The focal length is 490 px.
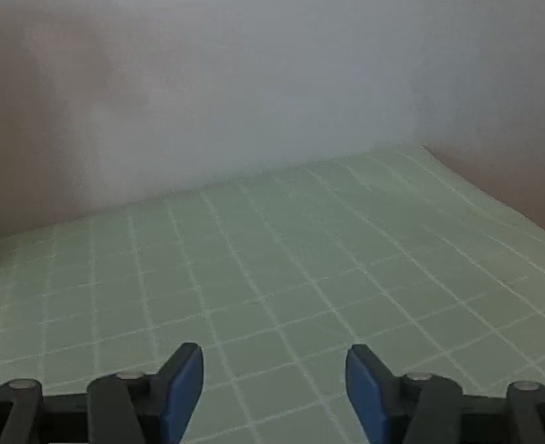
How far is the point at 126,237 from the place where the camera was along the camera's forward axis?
0.414 meters

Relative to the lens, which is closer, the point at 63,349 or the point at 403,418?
the point at 403,418

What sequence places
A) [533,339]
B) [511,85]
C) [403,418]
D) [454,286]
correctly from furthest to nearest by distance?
[511,85] > [454,286] > [533,339] > [403,418]

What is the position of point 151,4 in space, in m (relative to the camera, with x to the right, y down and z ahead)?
(-0.115, -0.207, 0.430)

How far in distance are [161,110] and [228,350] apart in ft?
0.926

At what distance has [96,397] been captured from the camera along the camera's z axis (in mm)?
84

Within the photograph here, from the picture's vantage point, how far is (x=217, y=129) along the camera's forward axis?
19.51 inches

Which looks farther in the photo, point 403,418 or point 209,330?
point 209,330

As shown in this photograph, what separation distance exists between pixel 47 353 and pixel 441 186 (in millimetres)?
369

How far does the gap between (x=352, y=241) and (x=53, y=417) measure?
31.1 centimetres

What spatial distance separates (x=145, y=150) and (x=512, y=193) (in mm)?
497

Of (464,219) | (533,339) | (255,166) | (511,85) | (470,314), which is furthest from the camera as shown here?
(511,85)

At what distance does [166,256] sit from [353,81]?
28.3 cm

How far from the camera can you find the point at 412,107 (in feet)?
1.802

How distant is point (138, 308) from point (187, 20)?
0.282 metres

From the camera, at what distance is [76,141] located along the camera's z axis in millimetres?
456

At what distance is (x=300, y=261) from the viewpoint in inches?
14.04

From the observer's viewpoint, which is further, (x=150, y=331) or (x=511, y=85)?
(x=511, y=85)

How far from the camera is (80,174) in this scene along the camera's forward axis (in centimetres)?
46.8

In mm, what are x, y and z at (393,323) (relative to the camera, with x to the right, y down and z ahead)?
(71, 59, 280)

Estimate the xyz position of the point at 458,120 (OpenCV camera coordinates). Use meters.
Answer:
(0.230, -0.127, 0.575)

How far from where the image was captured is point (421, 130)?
0.564m

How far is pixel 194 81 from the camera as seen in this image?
47.0 cm
